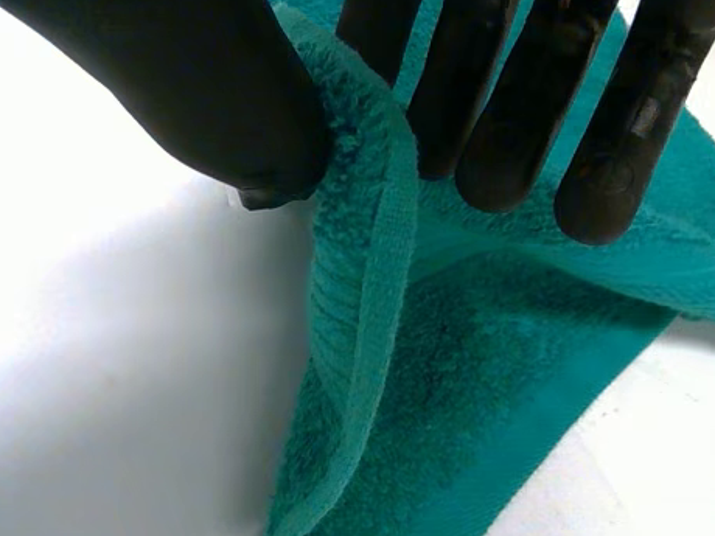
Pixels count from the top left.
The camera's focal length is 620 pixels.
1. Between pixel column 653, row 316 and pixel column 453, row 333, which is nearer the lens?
pixel column 453, row 333
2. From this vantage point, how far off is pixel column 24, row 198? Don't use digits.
sixteen centimetres
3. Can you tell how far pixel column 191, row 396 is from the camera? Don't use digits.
fifteen centimetres
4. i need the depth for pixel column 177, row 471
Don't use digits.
fourteen centimetres
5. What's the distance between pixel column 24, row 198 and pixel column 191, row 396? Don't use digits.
six centimetres
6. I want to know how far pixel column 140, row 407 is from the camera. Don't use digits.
fourteen centimetres
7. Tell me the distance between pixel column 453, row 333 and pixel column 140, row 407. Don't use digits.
nine centimetres
